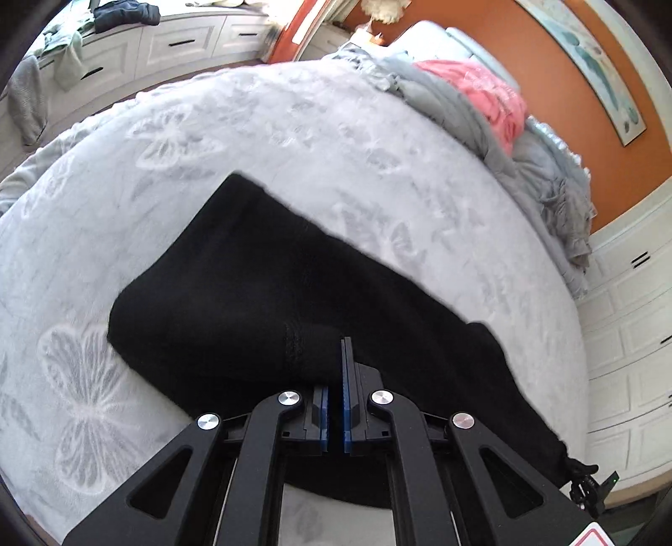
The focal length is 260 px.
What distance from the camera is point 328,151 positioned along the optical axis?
1.011 ft

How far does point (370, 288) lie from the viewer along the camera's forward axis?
216 mm

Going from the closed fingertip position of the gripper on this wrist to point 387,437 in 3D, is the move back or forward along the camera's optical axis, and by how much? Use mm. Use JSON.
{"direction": "back", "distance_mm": 67}

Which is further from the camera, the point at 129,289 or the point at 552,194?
the point at 552,194

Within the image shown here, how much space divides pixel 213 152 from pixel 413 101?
2.308ft

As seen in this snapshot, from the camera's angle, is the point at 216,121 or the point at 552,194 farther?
the point at 552,194

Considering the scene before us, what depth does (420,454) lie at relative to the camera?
52mm

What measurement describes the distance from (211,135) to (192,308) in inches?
8.10

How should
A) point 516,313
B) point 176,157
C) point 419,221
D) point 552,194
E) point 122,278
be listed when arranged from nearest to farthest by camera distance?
point 122,278
point 176,157
point 419,221
point 516,313
point 552,194

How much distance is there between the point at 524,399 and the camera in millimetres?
306

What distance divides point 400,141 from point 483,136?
575 millimetres

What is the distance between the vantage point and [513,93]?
0.82m

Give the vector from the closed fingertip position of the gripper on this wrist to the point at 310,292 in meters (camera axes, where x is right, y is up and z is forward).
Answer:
(-0.019, 0.027, 0.059)

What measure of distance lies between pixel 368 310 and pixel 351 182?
173 millimetres

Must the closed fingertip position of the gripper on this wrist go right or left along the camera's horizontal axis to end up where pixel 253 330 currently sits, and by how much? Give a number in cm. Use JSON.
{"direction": "left", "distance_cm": 3.7}

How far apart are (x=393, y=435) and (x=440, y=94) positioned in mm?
982

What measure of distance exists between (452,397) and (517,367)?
0.24 metres

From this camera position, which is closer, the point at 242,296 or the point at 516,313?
the point at 242,296

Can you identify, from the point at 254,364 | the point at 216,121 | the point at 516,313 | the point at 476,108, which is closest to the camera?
the point at 254,364

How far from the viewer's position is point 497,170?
829 mm

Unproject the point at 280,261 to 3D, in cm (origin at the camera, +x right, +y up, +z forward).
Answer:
(-4.0, 1.5, 18.2)

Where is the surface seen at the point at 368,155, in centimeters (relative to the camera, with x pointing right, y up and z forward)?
(4.7, 19.0, 35.8)

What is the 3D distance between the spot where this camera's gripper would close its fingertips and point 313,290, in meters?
0.07

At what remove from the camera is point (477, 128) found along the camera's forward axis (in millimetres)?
729

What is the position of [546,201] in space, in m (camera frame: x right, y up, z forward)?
(1.106, 0.429, 1.000)

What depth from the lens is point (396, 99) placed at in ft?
2.00

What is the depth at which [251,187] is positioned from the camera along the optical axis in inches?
7.32
